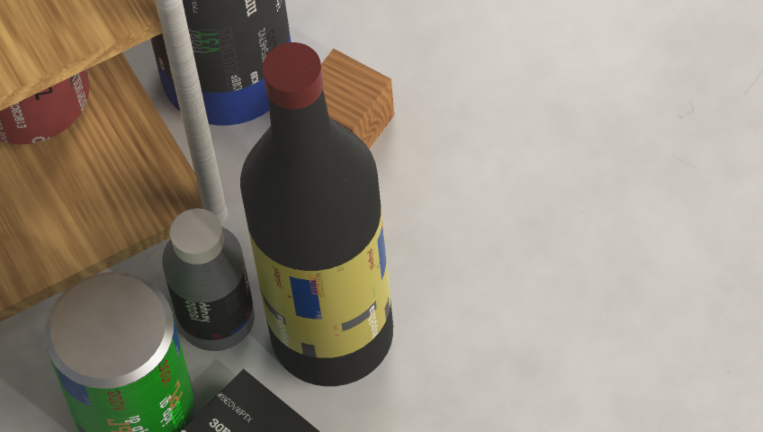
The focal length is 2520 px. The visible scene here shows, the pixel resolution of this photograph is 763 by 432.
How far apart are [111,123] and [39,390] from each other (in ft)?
0.61

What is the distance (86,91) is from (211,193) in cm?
12.1

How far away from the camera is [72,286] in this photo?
1.45m

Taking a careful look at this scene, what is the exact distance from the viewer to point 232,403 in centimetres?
149.8

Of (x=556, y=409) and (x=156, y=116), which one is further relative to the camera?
(x=156, y=116)

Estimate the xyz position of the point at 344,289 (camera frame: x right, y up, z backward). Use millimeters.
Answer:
(-21, -41, -1427)

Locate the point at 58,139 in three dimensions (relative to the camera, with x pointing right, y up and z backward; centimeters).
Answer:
(-20.7, 4.9, -161.2)

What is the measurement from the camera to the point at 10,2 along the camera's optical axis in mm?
1405

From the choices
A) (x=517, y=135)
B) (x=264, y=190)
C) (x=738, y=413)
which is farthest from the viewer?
(x=517, y=135)

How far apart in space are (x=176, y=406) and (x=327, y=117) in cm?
24.6

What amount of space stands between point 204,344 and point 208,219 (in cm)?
10.6

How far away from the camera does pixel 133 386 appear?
142.6 cm

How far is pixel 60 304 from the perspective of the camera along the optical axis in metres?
1.44

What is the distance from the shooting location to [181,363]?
57.84 inches

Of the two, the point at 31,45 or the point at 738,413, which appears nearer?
the point at 31,45

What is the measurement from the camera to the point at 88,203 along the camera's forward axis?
1587mm

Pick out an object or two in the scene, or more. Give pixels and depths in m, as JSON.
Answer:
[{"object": "can", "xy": [119, 356], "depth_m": 1.425}]

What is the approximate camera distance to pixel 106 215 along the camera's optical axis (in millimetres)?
1583
